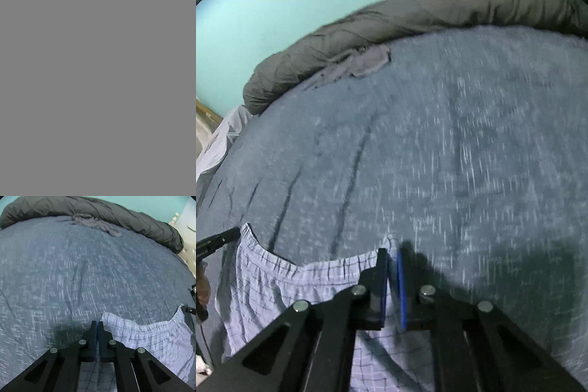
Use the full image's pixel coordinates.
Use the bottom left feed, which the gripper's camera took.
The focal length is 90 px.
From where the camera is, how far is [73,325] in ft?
0.399

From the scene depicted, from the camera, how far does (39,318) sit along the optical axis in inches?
4.35

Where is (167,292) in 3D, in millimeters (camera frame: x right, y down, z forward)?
(233, -8, 252)

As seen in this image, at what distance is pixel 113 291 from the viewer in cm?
17.7

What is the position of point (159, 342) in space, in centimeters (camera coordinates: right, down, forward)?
(12.5, 9.6, 13.8)

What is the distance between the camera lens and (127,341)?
0.410 feet

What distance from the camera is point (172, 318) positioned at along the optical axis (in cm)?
18.6

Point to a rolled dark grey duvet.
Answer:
[111,212]

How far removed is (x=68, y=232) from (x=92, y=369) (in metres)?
0.385

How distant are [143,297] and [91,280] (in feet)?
0.403

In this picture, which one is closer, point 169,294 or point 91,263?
point 91,263

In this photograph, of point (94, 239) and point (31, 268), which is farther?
point (94, 239)

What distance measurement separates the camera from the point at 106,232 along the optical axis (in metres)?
0.379

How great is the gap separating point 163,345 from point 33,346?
0.231m

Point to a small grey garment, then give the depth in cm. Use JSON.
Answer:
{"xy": [96, 224], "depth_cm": 39.6}

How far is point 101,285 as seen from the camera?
0.176 meters

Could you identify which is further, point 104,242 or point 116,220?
point 116,220

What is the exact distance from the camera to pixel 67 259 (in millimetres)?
189

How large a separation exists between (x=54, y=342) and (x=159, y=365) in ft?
0.389

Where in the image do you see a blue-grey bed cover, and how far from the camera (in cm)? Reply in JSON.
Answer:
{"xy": [66, 271], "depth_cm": 17.0}
